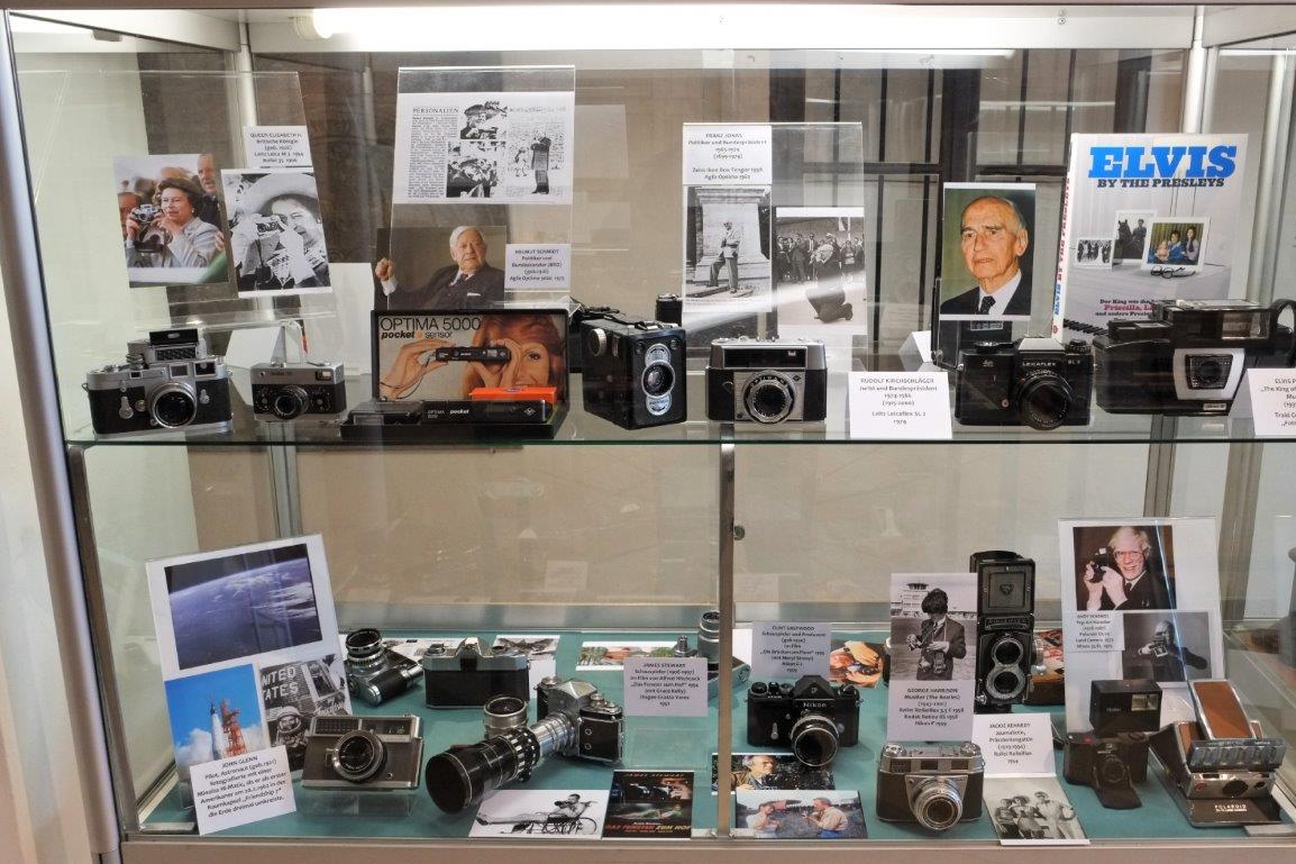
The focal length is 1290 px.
What's the z-distance of the point at (162, 685) from the camera? Tell me briefly. -> Close to 1.21 metres.
Distance of the point at (319, 279) from the lens? Tell me briefly. -> That's 1.30 metres.
the black and white photograph near (276, 233) further than 0.6 metres from cam
Reply YES or NO. -> YES
Estimate depth: the photograph near (542, 815). Tell me briefly. -> Roughly 1.23 metres.
Distance of the photograph near (542, 815) relative to the black and white photograph near (276, 233)? Tell me briefly. -> 0.62 metres or so.
